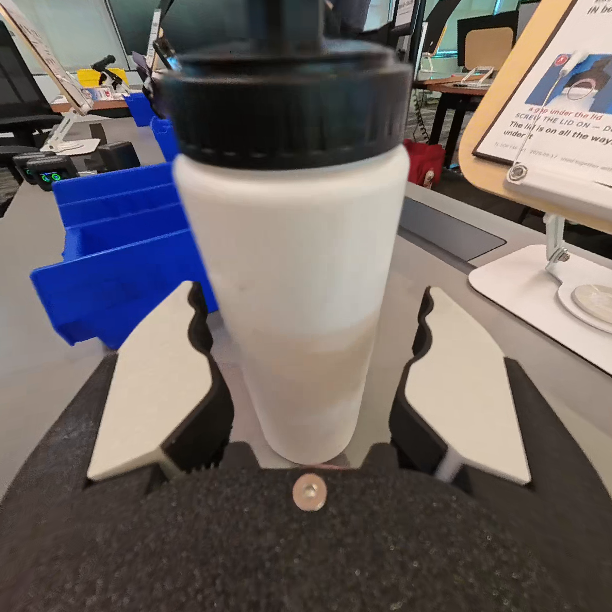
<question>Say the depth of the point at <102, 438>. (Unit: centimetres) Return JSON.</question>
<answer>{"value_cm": 6.2}</answer>
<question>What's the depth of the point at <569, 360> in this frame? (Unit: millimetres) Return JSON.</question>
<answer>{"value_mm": 236}</answer>
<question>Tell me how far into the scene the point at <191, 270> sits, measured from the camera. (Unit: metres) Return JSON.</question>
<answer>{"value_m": 0.249}</answer>
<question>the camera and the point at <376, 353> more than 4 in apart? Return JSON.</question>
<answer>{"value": true}</answer>
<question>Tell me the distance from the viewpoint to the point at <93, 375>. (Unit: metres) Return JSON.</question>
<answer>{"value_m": 0.077}</answer>
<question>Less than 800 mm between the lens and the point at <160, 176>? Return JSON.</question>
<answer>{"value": true}</answer>
